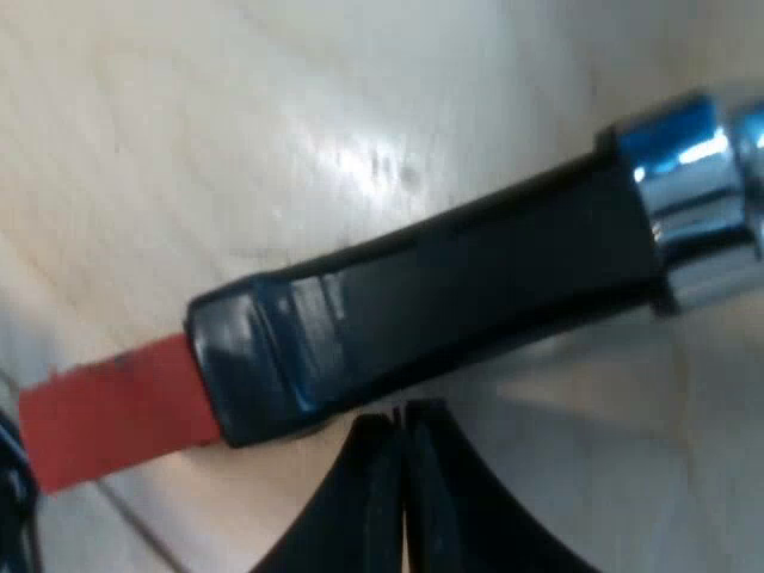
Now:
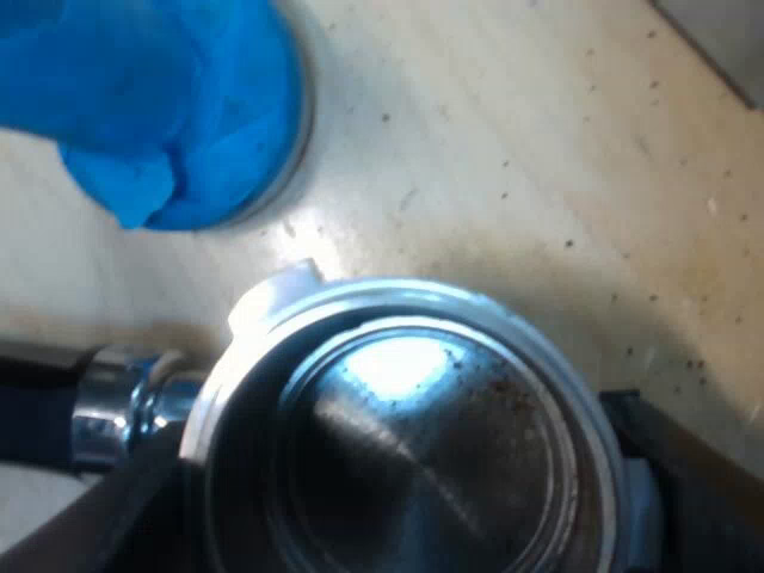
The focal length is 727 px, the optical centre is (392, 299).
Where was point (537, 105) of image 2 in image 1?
out of view
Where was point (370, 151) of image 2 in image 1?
out of view
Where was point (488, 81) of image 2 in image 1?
out of view
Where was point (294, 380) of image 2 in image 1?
out of view
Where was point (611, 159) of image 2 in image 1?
out of view
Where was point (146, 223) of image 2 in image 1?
out of view
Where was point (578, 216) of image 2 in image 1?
out of view
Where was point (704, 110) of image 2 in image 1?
out of view
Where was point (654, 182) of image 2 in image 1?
out of view
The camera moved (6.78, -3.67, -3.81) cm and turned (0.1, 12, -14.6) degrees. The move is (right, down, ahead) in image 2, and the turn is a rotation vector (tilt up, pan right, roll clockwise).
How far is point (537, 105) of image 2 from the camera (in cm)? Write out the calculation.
Match in image 1: out of view, so can't triangulate
Depth by eye ≈ 12.4 cm
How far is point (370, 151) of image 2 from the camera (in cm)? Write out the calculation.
Match in image 1: out of view, so can't triangulate
Depth by eye ≈ 13.2 cm
